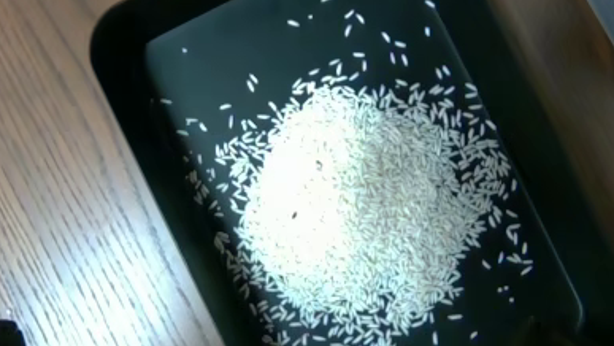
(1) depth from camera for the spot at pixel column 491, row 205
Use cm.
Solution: The spot at pixel column 491, row 205 sits about 28.9 centimeters away.
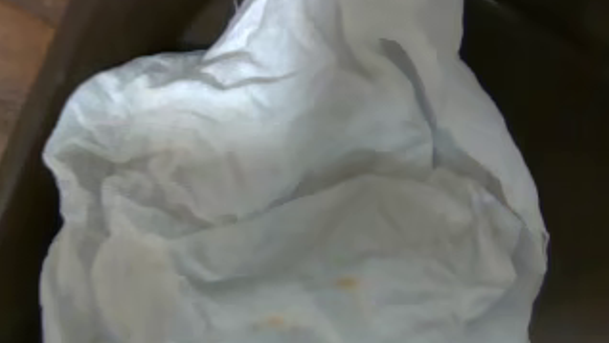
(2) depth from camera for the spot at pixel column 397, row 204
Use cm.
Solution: The spot at pixel column 397, row 204 sits about 9.8 centimeters away.
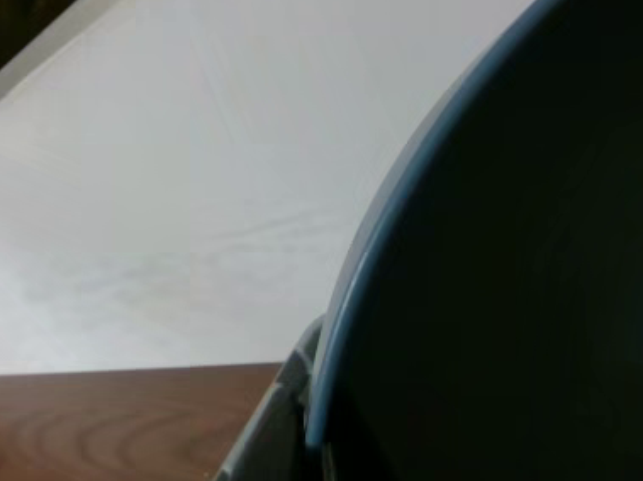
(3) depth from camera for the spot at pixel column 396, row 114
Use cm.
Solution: The spot at pixel column 396, row 114 sits about 33.8 centimeters away.
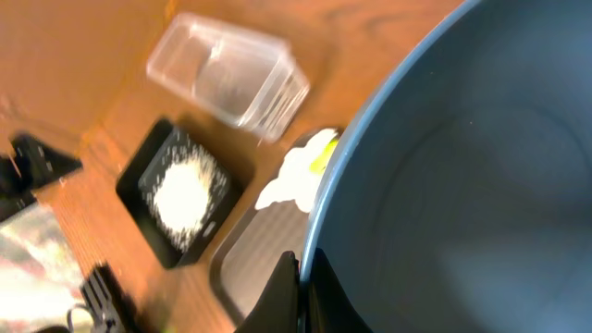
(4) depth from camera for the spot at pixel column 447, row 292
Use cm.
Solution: The spot at pixel column 447, row 292 sits about 12.6 centimeters away.
